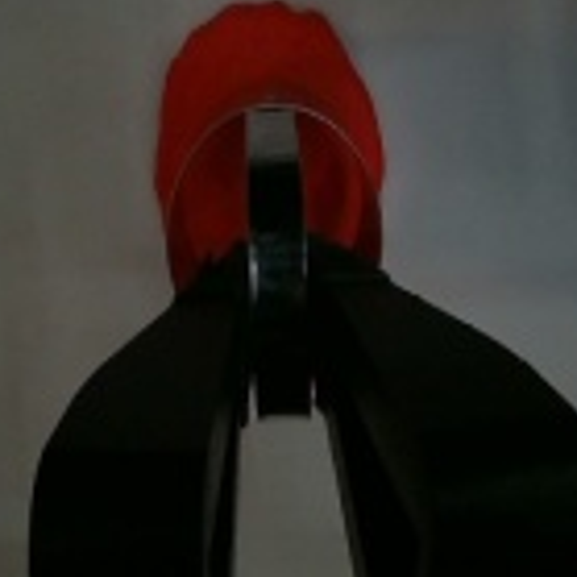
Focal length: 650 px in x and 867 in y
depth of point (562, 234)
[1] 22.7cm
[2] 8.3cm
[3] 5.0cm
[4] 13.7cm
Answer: 1
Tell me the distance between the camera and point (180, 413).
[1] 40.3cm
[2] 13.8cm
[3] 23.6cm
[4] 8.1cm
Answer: 4
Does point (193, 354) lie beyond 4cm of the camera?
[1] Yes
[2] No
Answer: 1
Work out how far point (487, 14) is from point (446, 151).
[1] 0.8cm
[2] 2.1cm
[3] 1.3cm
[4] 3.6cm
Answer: 4
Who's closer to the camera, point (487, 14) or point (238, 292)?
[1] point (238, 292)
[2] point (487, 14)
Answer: 1
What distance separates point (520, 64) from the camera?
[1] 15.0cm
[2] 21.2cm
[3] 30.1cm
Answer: 2
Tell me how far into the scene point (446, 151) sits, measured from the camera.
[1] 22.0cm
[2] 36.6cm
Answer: 1
